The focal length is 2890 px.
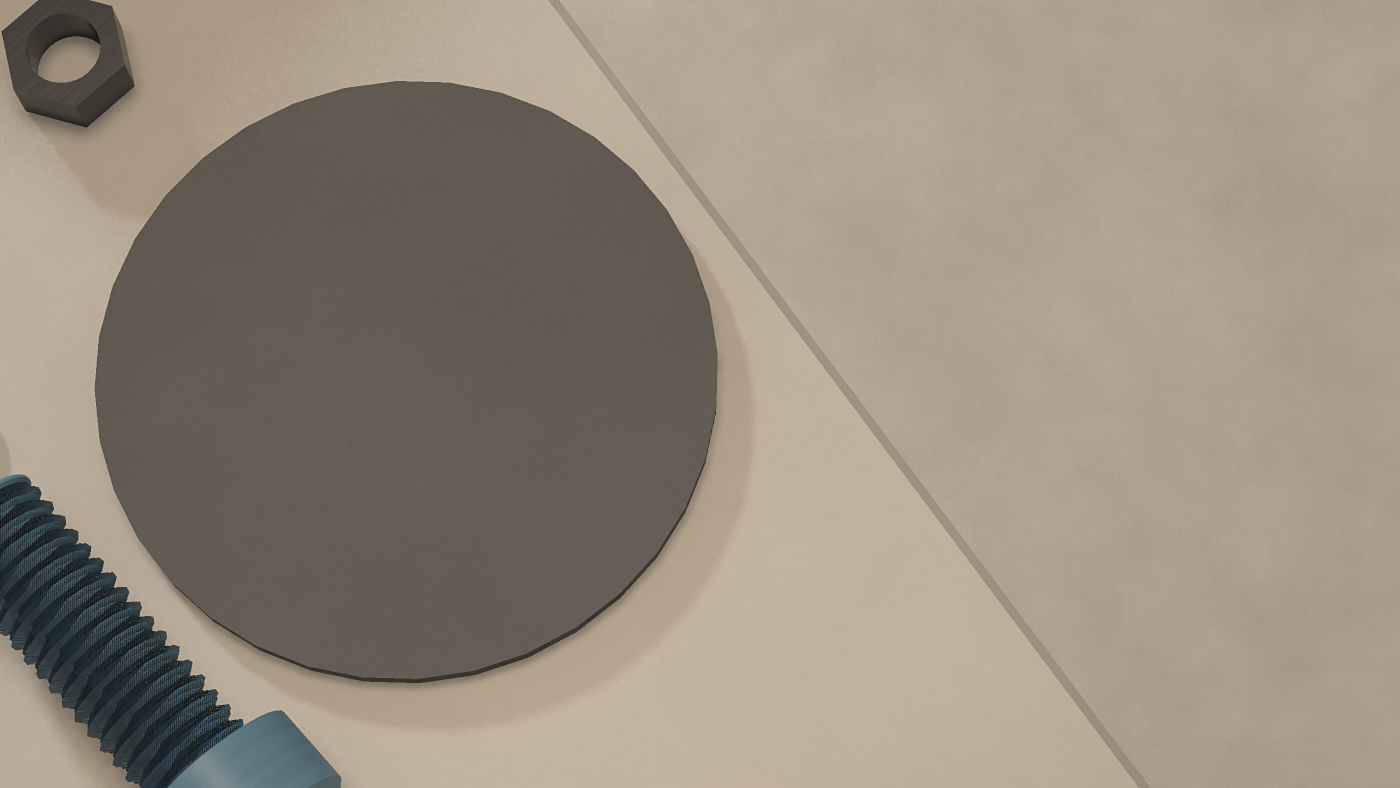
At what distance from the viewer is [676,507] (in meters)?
0.479

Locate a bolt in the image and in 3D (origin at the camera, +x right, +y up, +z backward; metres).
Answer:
(129, 667), at (-0.089, -0.043, -0.452)

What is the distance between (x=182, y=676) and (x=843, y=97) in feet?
2.439

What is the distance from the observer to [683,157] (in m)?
1.160

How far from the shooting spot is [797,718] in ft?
1.555

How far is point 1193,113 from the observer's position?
116.7 cm

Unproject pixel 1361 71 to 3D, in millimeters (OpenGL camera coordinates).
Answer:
(269, 131, -1173)

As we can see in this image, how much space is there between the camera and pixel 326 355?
486mm

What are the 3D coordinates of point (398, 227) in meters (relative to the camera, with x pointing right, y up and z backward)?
(-0.051, 0.028, -0.492)

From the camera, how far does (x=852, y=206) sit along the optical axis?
1155mm

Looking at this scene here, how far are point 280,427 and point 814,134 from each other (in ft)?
2.295

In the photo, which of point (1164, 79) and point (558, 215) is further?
point (1164, 79)

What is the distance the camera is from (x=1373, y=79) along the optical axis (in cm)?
117.2

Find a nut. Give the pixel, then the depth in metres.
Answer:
(82, 91), 0.491 metres

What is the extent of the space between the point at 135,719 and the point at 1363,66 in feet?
2.719

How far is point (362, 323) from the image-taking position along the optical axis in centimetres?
48.7

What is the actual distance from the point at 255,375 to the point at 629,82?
696mm

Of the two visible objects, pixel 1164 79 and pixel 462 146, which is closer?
pixel 462 146
